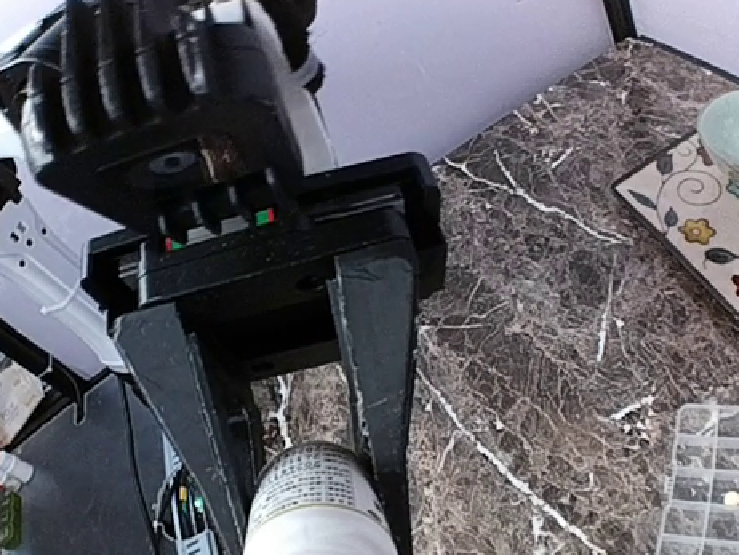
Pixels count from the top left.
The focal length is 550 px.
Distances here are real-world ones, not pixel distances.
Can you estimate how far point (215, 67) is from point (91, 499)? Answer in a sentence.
I get 714 millimeters.

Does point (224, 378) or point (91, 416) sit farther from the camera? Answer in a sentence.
Point (91, 416) lies farther out.

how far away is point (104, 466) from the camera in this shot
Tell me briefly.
Estimated at 634 millimeters.

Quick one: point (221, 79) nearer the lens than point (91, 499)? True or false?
True

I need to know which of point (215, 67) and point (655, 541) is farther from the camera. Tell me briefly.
Point (655, 541), I'd say.

